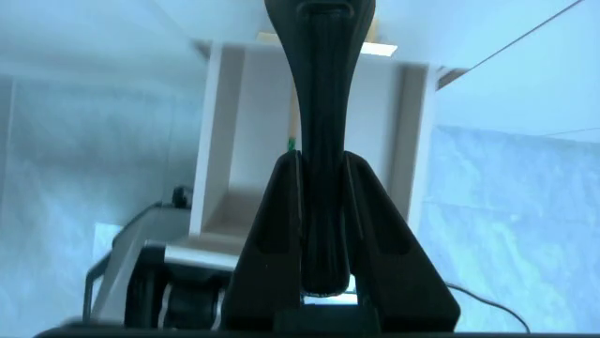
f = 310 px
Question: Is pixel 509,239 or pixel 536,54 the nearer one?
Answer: pixel 536,54

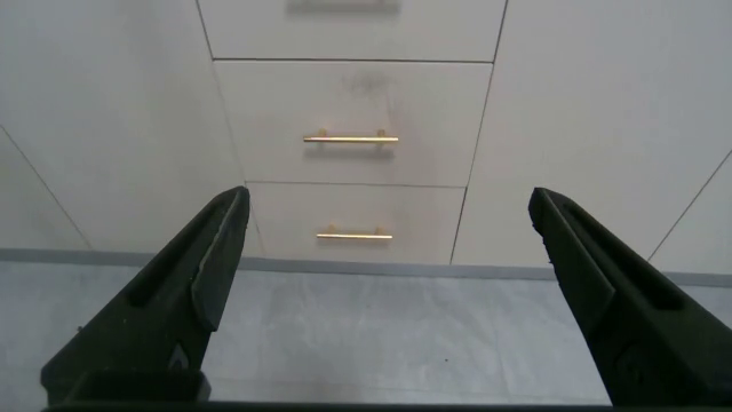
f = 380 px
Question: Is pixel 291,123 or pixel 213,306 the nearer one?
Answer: pixel 213,306

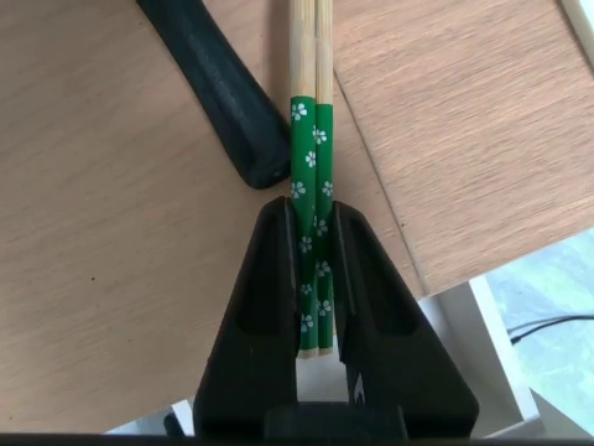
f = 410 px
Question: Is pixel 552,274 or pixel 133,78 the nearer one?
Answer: pixel 133,78

